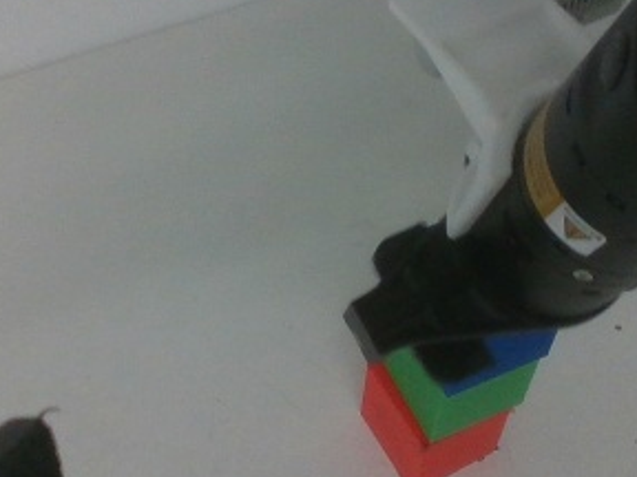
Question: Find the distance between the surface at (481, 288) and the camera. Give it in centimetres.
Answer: approximately 31.4 centimetres

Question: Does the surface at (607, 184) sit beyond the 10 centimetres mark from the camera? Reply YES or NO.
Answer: YES

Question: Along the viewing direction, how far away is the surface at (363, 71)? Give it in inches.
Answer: approximately 26.9 inches

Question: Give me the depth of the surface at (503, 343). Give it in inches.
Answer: approximately 16.2 inches

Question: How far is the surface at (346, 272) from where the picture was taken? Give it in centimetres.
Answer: approximately 57.9 centimetres

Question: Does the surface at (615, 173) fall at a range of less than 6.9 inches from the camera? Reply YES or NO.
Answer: NO

